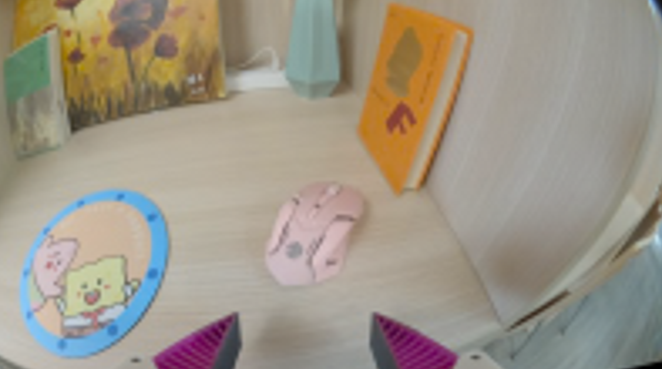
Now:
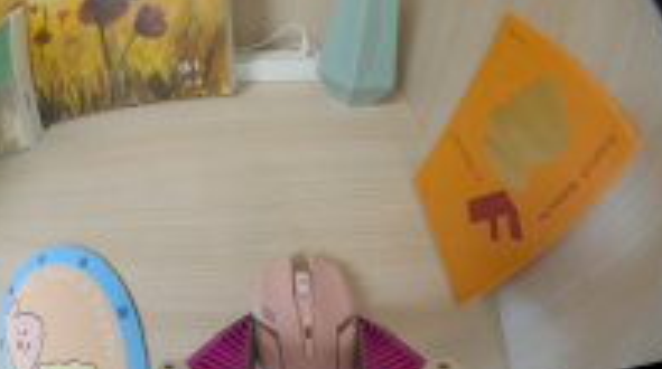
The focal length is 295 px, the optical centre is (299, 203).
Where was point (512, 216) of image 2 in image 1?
[408, 112]
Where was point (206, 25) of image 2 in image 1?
[206, 48]
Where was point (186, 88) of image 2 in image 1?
[192, 95]
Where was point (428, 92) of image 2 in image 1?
[366, 80]
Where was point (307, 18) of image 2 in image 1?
[277, 43]
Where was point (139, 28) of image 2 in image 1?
[158, 51]
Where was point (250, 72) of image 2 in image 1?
[237, 84]
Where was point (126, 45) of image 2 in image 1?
[147, 64]
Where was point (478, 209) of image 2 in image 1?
[392, 122]
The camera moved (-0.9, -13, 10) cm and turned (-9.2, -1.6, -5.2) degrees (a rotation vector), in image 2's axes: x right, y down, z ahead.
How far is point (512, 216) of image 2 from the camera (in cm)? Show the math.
In image 1: (408, 112)
Lens distortion: too large to triangulate
Depth: about 15.1 cm
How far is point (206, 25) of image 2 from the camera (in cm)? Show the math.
In image 1: (206, 48)
Lens distortion: too large to triangulate
Depth: about 27.8 cm
